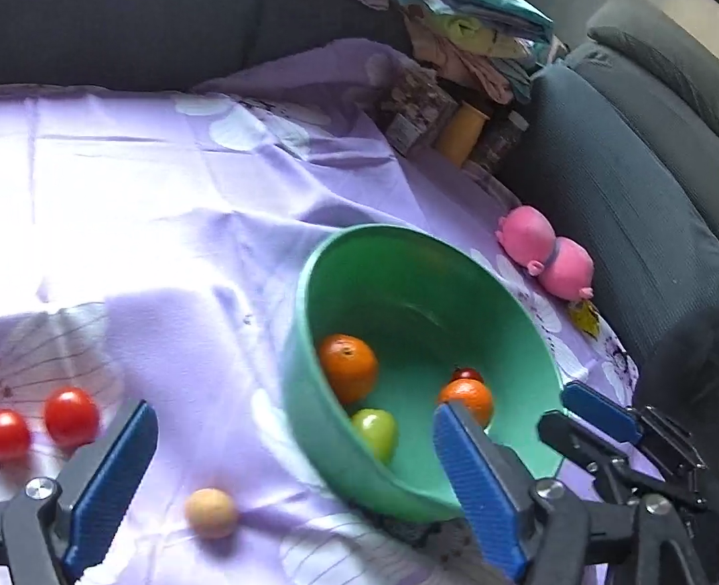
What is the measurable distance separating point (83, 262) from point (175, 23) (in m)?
0.386

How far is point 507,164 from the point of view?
76.3 centimetres

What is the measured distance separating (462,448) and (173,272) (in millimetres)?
216

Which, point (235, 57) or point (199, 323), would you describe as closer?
point (199, 323)

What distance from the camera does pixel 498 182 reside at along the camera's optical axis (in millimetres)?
749

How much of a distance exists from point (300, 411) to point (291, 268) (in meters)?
0.150

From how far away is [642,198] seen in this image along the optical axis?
25.43 inches

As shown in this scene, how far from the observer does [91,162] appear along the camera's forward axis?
291 millimetres

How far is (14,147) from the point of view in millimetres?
251

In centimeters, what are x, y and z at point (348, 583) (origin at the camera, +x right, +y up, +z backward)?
(0.0, -14.2, -16.5)

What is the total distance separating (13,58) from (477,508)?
568 millimetres

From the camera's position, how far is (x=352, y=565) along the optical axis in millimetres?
171

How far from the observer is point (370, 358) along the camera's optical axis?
256 mm

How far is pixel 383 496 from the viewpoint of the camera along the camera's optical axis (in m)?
0.178

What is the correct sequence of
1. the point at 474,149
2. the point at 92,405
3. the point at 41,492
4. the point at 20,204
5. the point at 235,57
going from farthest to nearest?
the point at 474,149 > the point at 235,57 > the point at 20,204 > the point at 92,405 > the point at 41,492

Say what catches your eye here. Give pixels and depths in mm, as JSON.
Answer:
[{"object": "lilac floral tablecloth", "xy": [139, 179], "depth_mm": 308}, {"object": "green fruit", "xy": [376, 432], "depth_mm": 232}]

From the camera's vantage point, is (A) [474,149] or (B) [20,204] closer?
(B) [20,204]

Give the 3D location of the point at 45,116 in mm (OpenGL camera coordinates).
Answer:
(-309, 183, -297)
